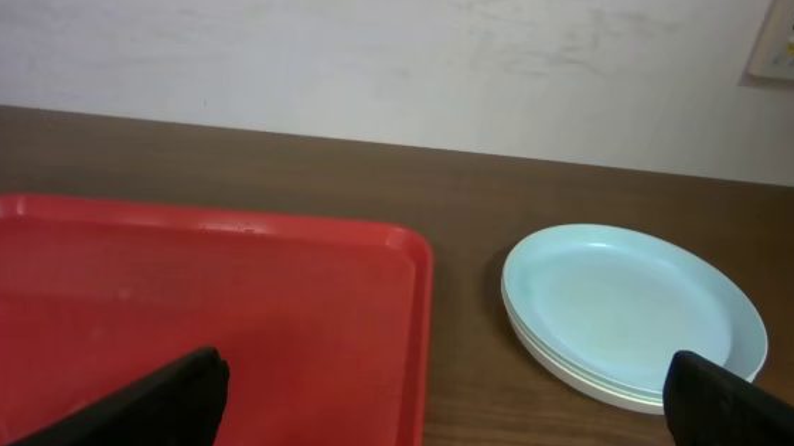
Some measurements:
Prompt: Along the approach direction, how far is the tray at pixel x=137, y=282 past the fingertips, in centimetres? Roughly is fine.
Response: 22 cm

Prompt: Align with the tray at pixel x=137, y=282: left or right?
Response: left

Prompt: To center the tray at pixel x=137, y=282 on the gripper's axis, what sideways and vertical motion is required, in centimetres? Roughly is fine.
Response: left 23 cm, then down 13 cm

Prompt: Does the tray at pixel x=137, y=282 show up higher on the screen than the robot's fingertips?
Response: yes

